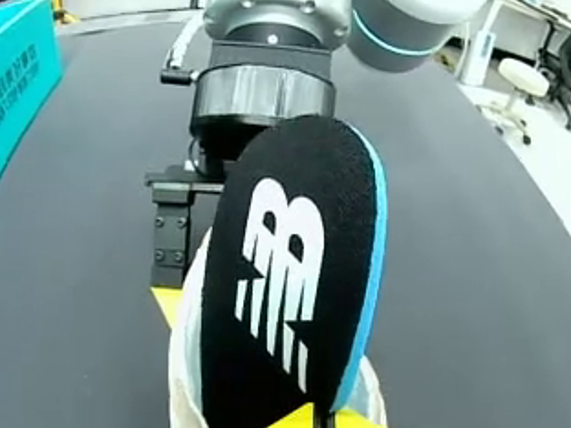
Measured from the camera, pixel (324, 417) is 0.099m away.
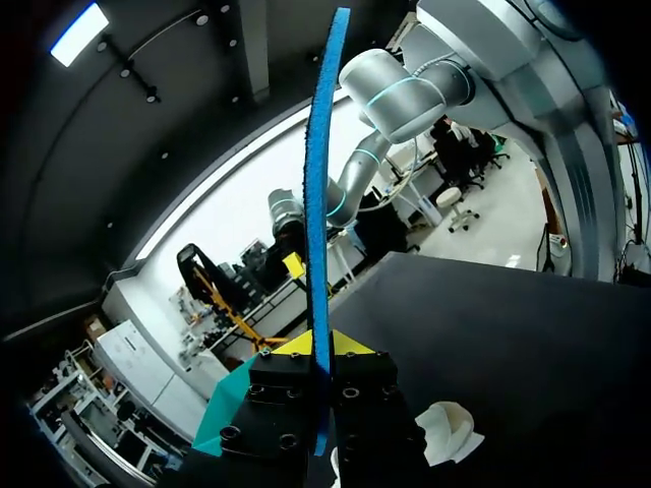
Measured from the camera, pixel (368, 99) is 0.299m away.
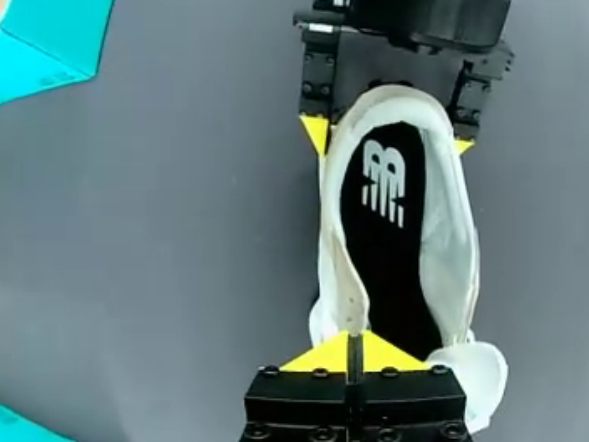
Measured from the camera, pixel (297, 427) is 0.075m away.
